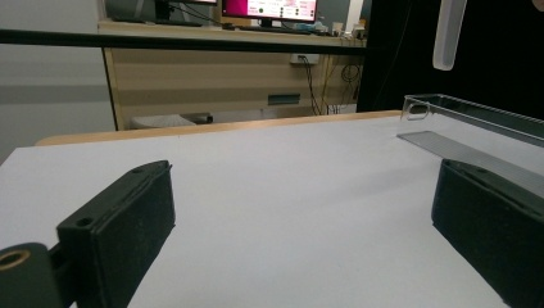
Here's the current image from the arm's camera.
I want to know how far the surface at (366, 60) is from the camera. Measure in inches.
60 in.
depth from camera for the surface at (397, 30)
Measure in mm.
1316 mm.
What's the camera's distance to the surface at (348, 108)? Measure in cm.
186 cm.
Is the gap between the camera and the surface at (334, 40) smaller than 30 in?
Nope.
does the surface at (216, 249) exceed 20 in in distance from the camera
Nope.
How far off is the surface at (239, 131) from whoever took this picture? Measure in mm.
471 mm.
